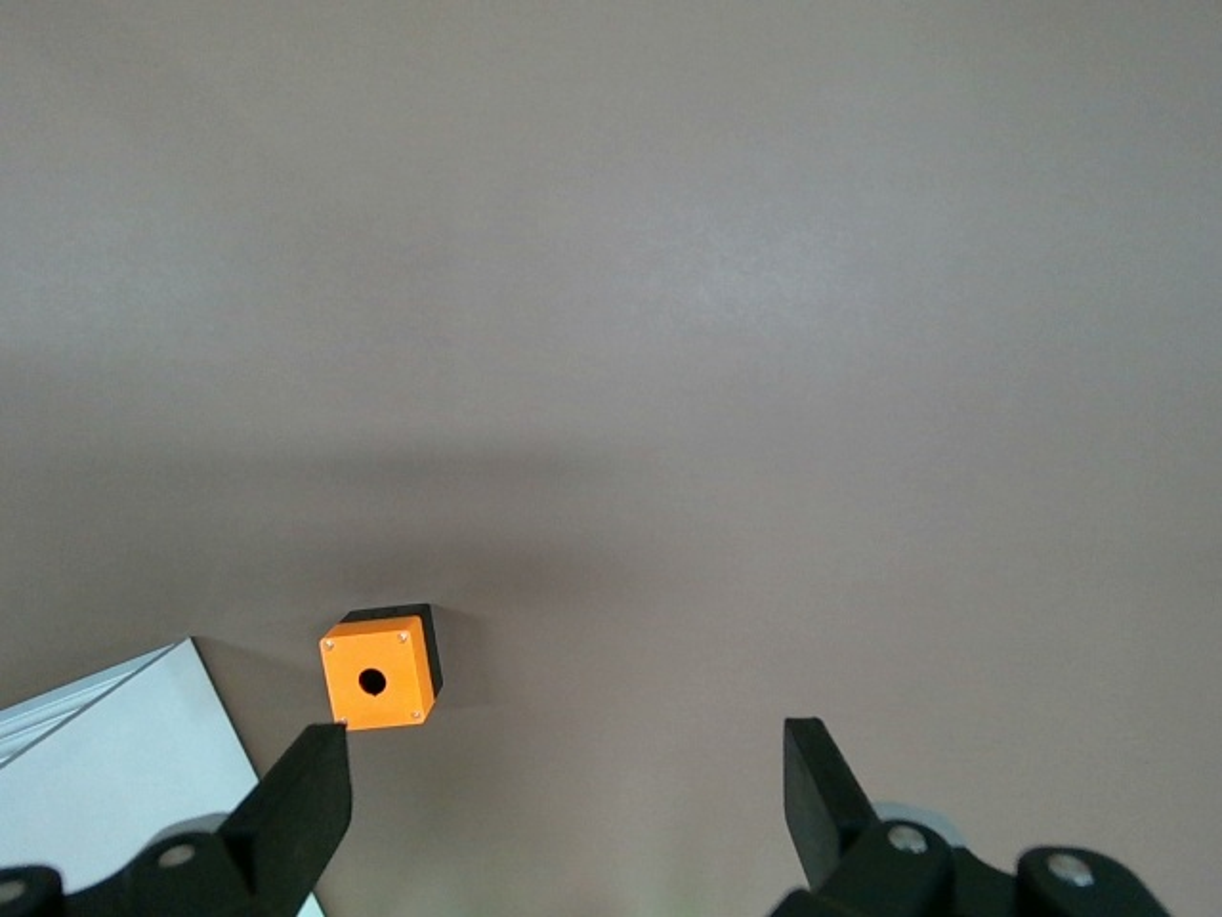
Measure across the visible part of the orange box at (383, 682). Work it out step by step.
True size ≈ 9.3 cm
Edge pixels: (372, 611), (390, 726)
Size in pixels = √((390 - 372)² + (726 - 611)²) = 116 px
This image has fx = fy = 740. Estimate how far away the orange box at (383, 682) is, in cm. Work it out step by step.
Distance = focal length × true size / size in pixels = 740 × 9.3 / 116 = 59.3 cm
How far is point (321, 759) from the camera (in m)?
0.135
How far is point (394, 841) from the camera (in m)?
0.670
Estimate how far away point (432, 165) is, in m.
0.573
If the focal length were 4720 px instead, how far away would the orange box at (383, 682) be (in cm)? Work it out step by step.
Distance = focal length × true size / size in pixels = 4720 × 9.3 / 116 = 378.4 cm
